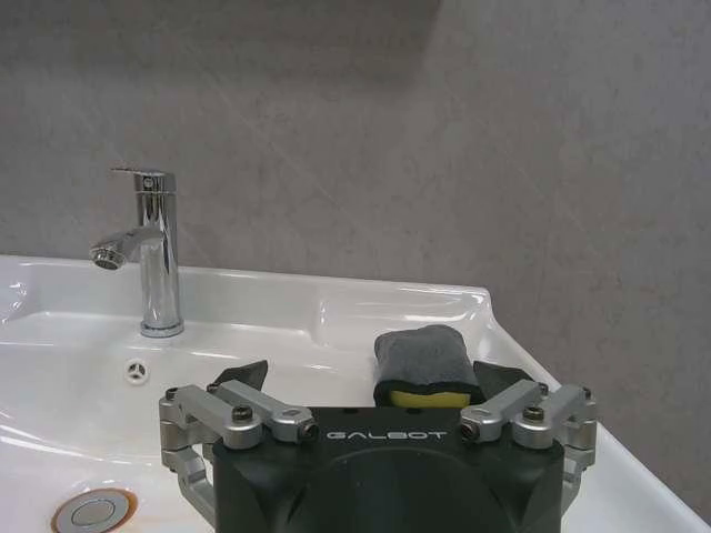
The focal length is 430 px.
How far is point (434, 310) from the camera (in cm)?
53.8
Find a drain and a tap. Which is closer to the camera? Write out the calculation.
Drain: at (97, 511), depth ≈ 39.9 cm
Tap: at (153, 239), depth ≈ 46.6 cm
Comparison: 39.9 < 46.6
Closer: drain
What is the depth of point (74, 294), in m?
0.553
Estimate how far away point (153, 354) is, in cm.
47.0
